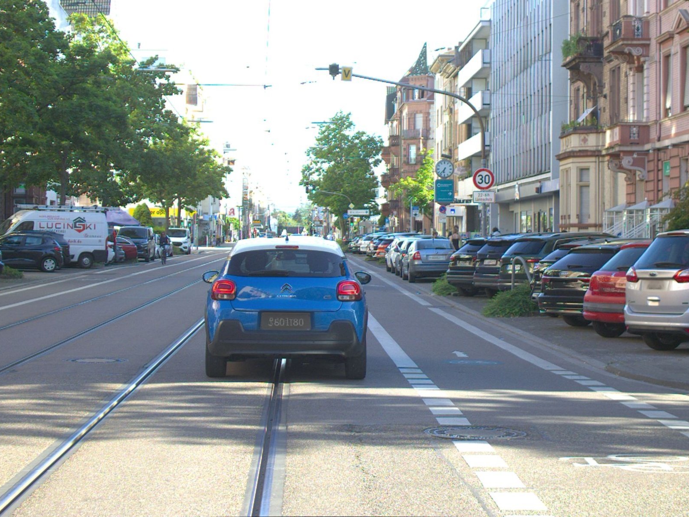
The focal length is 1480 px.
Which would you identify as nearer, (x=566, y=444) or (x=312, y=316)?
(x=566, y=444)

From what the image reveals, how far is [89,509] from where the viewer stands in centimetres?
824

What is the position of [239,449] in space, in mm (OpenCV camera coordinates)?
(-750, 1354, 10539)

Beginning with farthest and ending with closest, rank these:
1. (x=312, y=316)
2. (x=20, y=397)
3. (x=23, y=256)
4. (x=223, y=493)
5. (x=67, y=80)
(x=23, y=256)
(x=67, y=80)
(x=312, y=316)
(x=20, y=397)
(x=223, y=493)

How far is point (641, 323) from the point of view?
1942cm

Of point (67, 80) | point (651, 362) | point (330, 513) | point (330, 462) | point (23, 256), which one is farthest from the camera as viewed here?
point (23, 256)

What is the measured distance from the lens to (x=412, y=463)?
9941 mm

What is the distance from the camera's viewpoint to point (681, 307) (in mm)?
18910

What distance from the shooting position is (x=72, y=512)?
26.5 feet

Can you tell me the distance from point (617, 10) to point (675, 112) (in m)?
11.7

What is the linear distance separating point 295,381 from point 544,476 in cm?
628

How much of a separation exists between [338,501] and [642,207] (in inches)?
1758

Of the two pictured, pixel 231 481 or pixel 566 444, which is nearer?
pixel 231 481

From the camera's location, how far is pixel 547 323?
26.8 meters

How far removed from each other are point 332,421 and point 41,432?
2.40 metres

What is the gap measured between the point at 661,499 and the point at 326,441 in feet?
9.95

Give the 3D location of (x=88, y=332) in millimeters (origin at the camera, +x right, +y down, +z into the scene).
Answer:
(-3918, 1129, 22500)

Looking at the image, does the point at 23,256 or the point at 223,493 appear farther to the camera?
the point at 23,256

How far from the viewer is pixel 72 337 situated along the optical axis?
21.3 metres

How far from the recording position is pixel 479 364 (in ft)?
59.4

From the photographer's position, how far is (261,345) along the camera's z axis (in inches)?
574

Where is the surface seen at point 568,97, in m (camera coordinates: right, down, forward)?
(11.12, -7.94, 73.33)

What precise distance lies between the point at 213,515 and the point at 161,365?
909cm
